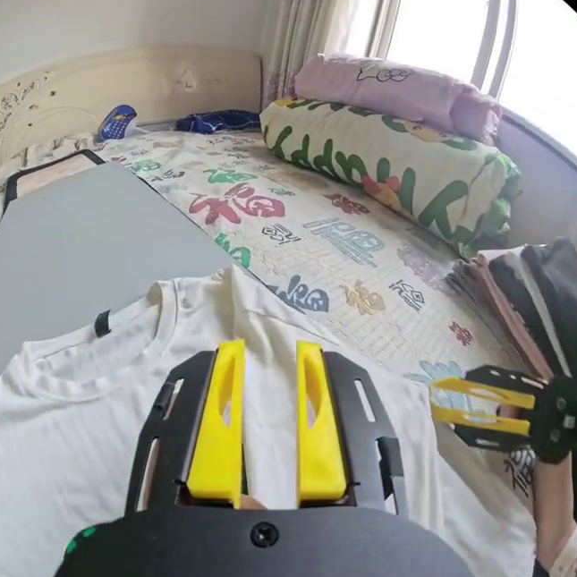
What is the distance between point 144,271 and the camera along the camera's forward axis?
39.3 cm

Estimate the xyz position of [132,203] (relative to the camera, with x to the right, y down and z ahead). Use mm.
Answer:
(-412, -248, 591)

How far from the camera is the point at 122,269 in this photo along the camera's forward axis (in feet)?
1.274

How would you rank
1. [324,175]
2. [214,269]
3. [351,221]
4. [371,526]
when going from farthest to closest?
[324,175]
[351,221]
[214,269]
[371,526]

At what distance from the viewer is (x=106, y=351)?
25.6 cm

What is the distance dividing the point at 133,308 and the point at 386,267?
0.509 meters

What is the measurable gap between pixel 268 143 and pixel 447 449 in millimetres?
1360

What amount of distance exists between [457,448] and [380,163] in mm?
849

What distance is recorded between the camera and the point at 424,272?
0.589m

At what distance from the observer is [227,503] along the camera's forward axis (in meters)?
0.049

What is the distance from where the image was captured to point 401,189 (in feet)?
2.560

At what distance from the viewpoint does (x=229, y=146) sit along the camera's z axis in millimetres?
1254

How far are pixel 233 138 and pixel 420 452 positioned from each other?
1746 mm

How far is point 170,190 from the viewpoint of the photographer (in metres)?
0.683

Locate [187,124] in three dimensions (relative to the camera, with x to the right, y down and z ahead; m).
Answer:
(-0.684, -1.205, 1.537)

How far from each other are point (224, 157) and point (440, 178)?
856 millimetres

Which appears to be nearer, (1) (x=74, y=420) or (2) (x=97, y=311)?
(1) (x=74, y=420)

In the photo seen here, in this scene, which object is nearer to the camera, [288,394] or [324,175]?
[288,394]

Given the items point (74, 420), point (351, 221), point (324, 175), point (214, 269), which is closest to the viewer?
point (74, 420)

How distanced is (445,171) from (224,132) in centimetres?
145.7

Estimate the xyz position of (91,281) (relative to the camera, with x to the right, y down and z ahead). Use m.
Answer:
(-0.338, -0.028, 0.355)

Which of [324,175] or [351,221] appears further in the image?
[324,175]

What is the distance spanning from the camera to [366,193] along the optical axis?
969 mm
